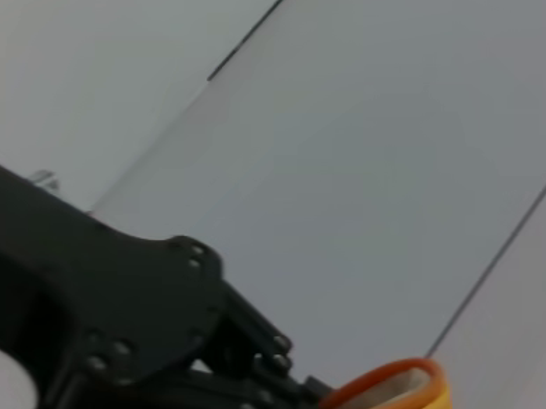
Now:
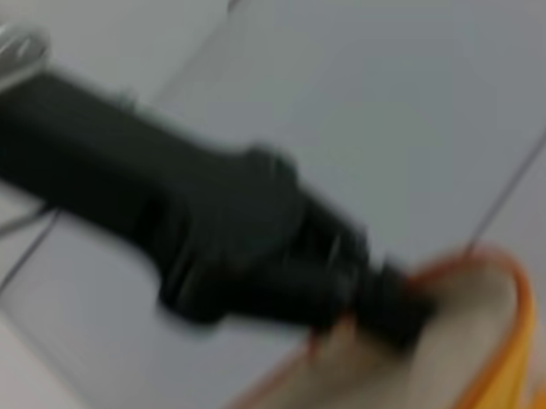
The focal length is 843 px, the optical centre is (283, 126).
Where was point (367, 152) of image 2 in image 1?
[332, 245]
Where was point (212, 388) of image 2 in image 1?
out of view
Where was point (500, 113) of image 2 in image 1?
[468, 211]
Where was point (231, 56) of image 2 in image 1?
[200, 139]
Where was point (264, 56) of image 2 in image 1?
[234, 141]
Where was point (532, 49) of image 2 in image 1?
[502, 147]
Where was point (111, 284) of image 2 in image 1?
hidden
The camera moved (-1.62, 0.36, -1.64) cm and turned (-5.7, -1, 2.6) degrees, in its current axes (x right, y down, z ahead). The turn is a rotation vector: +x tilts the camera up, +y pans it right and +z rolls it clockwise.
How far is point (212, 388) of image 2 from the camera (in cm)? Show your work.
Match in image 1: out of view, so can't triangulate
Depth by eye ≈ 68.4 cm
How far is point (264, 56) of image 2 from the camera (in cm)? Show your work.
Match in image 1: (234, 141)
Lens distortion: small
With the camera's turn undone = (234, 141) rotated by (5.7, 1, -2.6) degrees = (247, 59)
Shift in x = 247 - 264 = -17 px
Pixels from centre = 247 - 283 = -36 px
Depth = (focal length × move right - pixels from centre × move ahead) / shift = (843 × (-1.62) - (-36) × (-1.64)) / (-17) = (-1365.66 - 59.04) / (-17) = -1424.7 / (-17) = 83.8 cm
